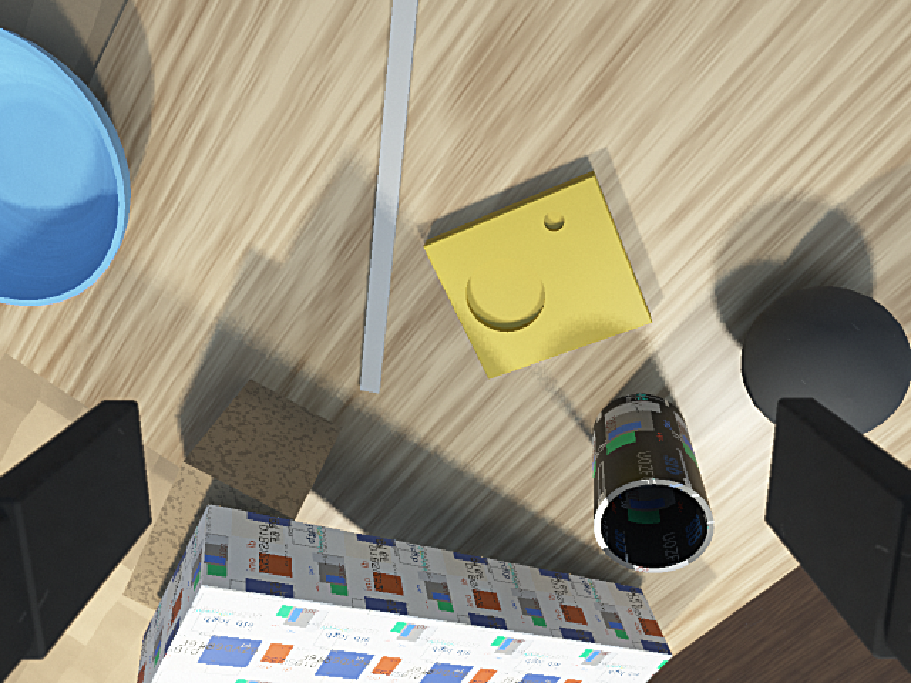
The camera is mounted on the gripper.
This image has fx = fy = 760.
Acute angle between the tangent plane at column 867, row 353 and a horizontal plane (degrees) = 36
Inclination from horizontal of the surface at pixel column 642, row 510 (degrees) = 89
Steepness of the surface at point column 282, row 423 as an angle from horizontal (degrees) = 90
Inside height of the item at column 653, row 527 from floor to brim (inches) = 3
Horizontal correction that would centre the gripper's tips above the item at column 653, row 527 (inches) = 6
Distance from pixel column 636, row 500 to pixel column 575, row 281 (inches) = 5
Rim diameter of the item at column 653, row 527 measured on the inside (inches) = 2
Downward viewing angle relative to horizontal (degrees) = 63
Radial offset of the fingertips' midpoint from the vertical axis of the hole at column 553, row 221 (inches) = 1
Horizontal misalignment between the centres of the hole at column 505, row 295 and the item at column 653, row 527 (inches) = 4
